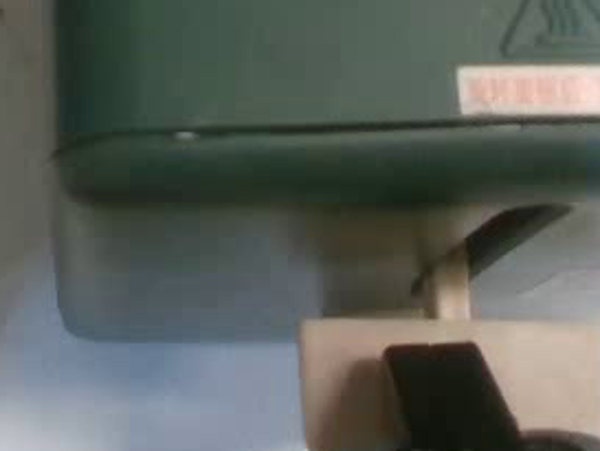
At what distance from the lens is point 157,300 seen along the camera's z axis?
24.0 centimetres

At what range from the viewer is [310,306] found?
0.254m

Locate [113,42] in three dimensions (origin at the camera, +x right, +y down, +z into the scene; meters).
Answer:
(-0.023, -0.022, 0.159)

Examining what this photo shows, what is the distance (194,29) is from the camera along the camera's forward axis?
0.160 m

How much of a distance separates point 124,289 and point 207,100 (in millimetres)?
74

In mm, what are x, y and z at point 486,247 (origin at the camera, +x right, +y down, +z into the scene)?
(29, 3, 209)

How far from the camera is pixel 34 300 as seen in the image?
30.7 centimetres

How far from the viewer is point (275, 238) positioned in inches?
7.33

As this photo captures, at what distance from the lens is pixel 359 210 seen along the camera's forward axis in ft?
0.559

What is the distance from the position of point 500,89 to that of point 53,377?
0.170 m

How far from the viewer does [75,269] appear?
0.208 meters

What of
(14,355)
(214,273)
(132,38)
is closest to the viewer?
(132,38)

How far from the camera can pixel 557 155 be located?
0.166 meters

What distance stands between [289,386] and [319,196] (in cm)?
15.3

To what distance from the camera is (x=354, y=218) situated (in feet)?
0.577

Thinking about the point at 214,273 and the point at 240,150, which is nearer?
the point at 240,150

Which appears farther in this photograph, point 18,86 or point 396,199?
point 18,86

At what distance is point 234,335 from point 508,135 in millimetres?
143

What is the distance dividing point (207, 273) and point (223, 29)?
0.061 m

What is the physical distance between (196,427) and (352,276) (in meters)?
0.099

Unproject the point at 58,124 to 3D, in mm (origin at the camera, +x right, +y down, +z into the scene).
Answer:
(-30, -13, 163)

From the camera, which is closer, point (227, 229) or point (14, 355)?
point (227, 229)

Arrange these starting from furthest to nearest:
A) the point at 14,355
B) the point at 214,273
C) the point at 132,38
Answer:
1. the point at 14,355
2. the point at 214,273
3. the point at 132,38
